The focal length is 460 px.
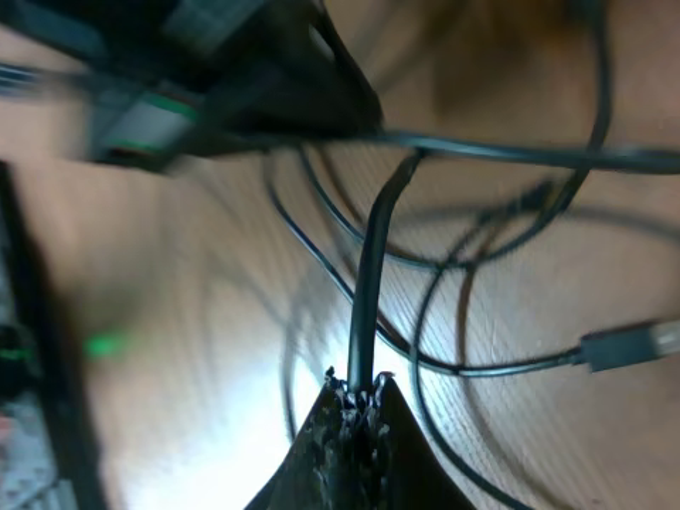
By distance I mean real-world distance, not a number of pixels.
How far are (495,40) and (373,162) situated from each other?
8.7 centimetres

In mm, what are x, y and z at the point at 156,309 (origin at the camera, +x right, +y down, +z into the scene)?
(-130, 39, 329)

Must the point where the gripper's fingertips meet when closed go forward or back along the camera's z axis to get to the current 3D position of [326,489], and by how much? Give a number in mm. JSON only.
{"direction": "back", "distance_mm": 34}

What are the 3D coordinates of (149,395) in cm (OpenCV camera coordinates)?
(-13.3, 9.9, 32.4)

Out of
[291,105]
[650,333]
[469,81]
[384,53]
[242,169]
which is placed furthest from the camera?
[242,169]

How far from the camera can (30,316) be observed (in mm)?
373

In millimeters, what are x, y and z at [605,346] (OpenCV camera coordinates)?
(113, 39, 191)

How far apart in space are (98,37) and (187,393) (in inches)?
9.78

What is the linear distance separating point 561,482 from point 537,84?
18.2cm

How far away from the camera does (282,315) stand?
0.276 meters

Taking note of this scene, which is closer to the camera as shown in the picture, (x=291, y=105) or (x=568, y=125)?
(x=291, y=105)

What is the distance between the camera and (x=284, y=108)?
139 millimetres

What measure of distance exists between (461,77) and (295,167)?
10.8cm

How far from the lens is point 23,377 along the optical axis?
345mm

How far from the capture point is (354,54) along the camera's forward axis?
0.885 feet

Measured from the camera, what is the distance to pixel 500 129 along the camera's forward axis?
0.737 feet

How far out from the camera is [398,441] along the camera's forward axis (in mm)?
69

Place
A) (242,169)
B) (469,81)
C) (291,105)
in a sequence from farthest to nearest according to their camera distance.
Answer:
1. (242,169)
2. (469,81)
3. (291,105)

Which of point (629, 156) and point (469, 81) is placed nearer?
point (629, 156)

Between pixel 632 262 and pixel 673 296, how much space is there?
2.0 cm

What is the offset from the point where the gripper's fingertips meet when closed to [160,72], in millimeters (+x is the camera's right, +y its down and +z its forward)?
(-48, -82, 24)

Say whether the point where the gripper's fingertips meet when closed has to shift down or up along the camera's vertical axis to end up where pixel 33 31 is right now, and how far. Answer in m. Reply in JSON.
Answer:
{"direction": "up", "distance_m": 0.085}

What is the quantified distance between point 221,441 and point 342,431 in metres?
0.242

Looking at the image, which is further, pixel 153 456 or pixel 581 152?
pixel 153 456

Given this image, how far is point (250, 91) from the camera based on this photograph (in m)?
0.129

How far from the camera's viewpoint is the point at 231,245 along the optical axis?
30.0 cm

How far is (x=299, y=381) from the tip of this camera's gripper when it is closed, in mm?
177
